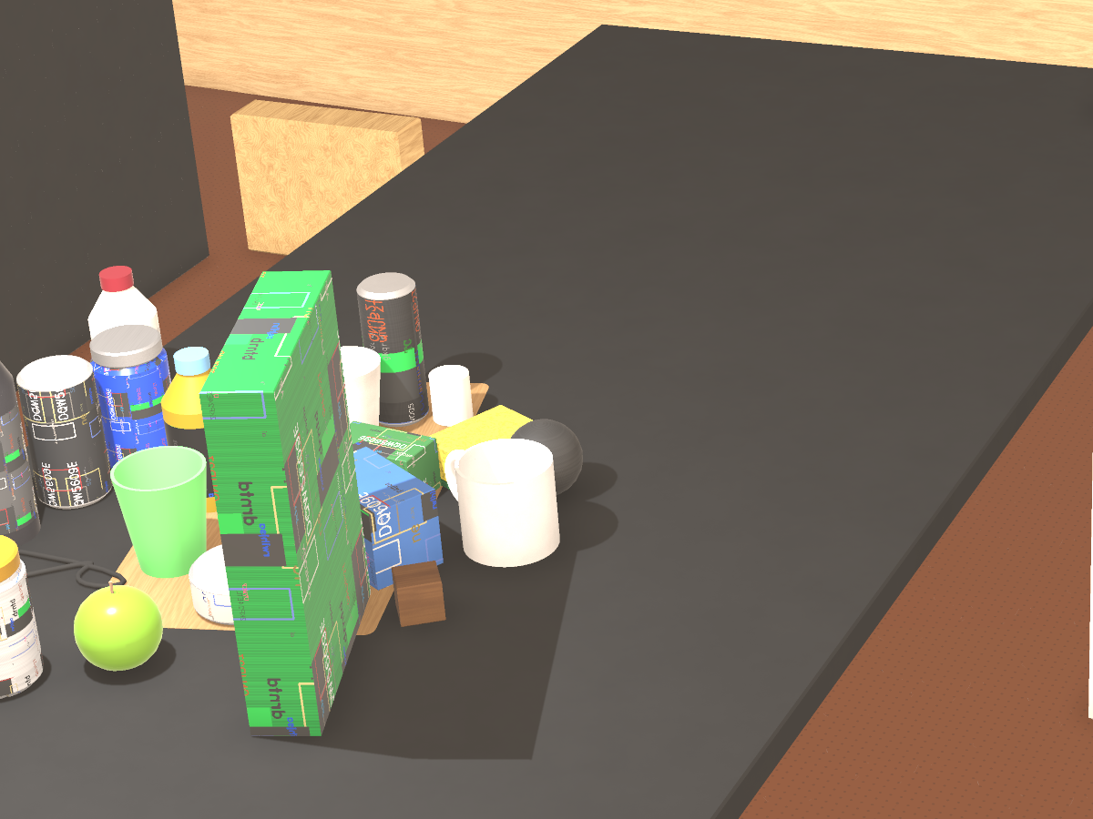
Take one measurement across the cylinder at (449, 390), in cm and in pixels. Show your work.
Actual size ≈ 5.5 cm
Endpoints: (447, 365), (454, 424)
Size in the image = √((454 - 447)² + (424 - 365)²) = 59 px
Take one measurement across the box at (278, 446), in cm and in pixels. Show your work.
Actual size ≈ 34.5 cm
Endpoints: (258, 280), (315, 735)
Size in the image = √((315 - 258)² + (735 - 280)²) = 459 px
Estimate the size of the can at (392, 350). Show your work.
Actual size ≈ 14.1 cm
Endpoints: (384, 273), (401, 425)
Size in the image = √((401 - 384)² + (425 - 273)²) = 153 px
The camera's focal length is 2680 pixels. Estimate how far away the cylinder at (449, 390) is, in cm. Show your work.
Depth = focal length × actual size / size in the image = 2680 × 5.5 / 59 = 249.8 cm
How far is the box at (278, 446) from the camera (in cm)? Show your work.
Depth = focal length × actual size / size in the image = 2680 × 34.5 / 459 = 201.4 cm
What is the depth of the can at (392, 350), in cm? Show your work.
Depth = focal length × actual size / size in the image = 2680 × 14.1 / 153 = 247.0 cm
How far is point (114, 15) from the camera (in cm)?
452.5
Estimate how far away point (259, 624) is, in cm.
195.5
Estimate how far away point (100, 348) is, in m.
2.349
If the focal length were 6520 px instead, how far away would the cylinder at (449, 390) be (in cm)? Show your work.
Depth = focal length × actual size / size in the image = 6520 × 5.5 / 59 = 607.8 cm
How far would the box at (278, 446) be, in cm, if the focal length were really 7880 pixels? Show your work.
Depth = focal length × actual size / size in the image = 7880 × 34.5 / 459 = 592.3 cm
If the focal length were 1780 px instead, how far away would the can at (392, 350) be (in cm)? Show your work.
Depth = focal length × actual size / size in the image = 1780 × 14.1 / 153 = 164.0 cm
